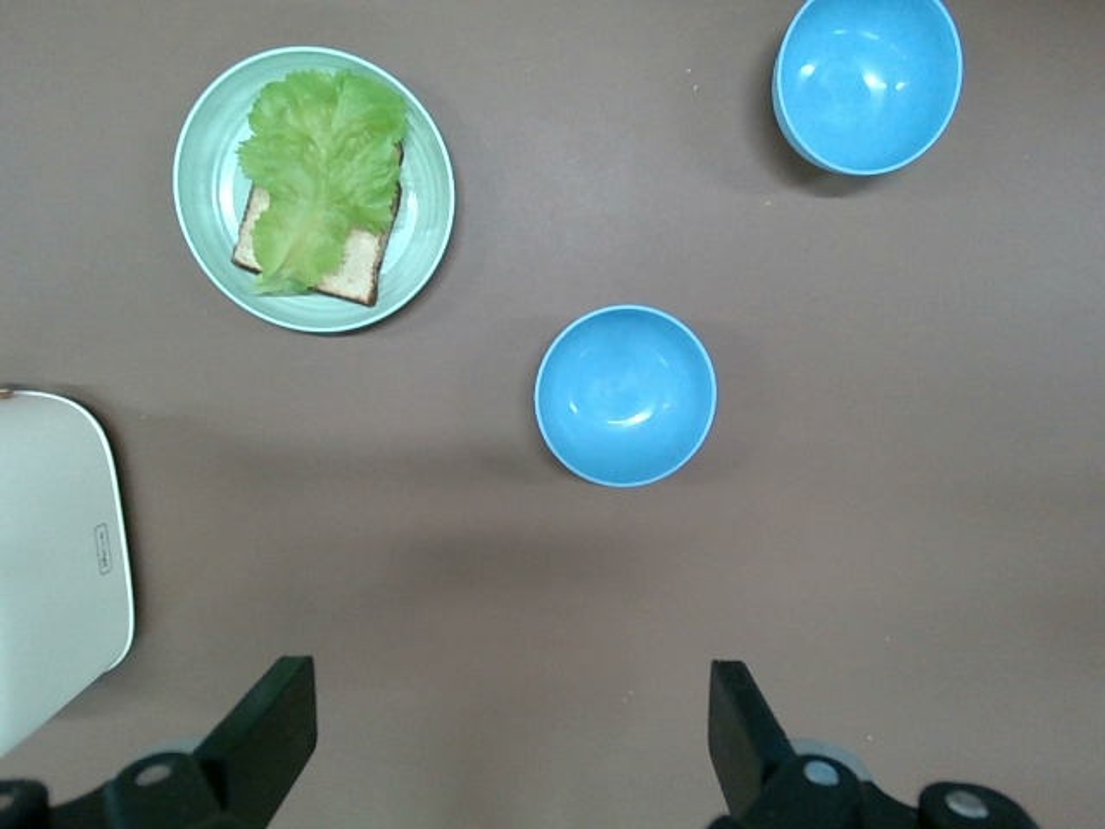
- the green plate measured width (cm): 20.2
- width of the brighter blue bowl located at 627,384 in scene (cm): 13.4
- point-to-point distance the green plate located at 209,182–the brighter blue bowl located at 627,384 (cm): 34.5
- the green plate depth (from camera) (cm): 48.5
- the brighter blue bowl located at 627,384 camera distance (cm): 53.1
